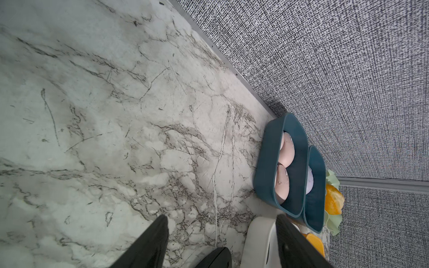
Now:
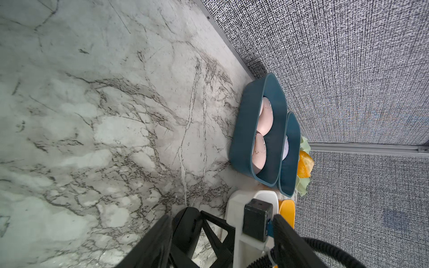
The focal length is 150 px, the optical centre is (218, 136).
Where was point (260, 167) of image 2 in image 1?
[283, 198]
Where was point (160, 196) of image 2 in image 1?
[197, 213]
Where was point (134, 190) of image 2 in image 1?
[180, 206]
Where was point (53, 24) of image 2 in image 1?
[148, 96]
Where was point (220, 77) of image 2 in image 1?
[246, 118]
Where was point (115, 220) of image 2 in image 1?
hidden
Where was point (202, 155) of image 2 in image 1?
[230, 182]
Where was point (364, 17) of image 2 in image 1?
[370, 68]
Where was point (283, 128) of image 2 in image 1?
[305, 161]
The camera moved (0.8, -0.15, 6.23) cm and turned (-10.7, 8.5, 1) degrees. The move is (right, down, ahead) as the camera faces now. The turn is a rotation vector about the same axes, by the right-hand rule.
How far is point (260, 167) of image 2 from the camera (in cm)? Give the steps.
Same point in image 1: (283, 198)
Lens distortion: small
Corrected for the turn = (283, 198) rotated by (10.7, -8.5, -1) degrees = (256, 164)
Parallax in x = 256 − 260 = -4 px, too small to triangulate
Depth by eye ≈ 37.8 cm
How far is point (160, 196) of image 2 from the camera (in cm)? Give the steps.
Same point in image 1: (197, 213)
Lens distortion: small, but non-square pixels can throw off triangulation
Depth by eye ≈ 21.6 cm
